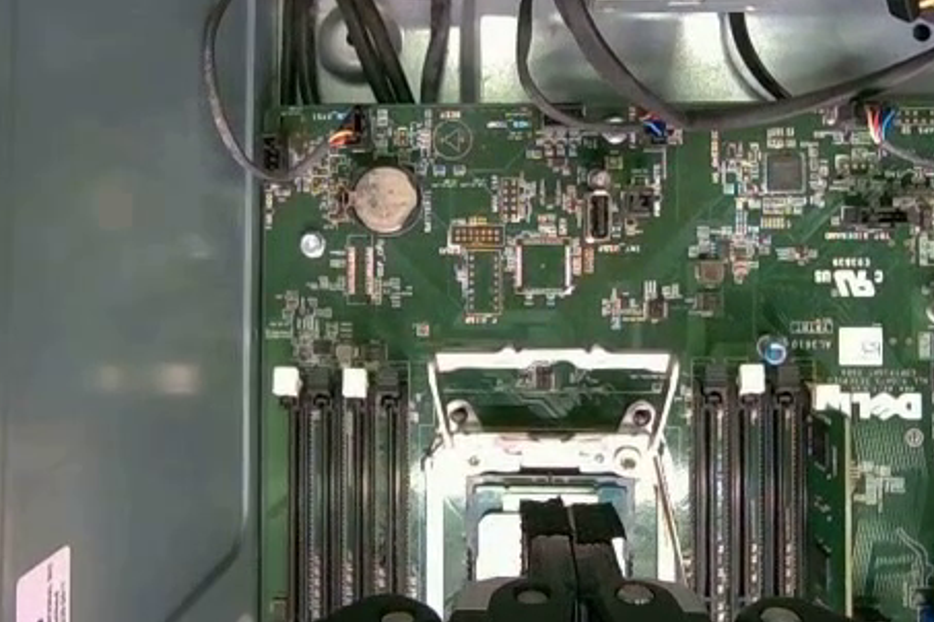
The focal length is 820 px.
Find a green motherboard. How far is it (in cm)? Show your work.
Pixel: (730, 336)
Opposite edges: (704, 597), (715, 134)
Apparent span = sqrt((715 - 704)^2 + (597 - 134)^2) = 463 px
Real span ≈ 14.1 cm
Distance = focal length * real span / apparent span = 820 * 14.1 / 463 = 25.0 cm
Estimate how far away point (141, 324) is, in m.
0.185
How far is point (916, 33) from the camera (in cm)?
26.7
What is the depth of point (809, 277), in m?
0.248
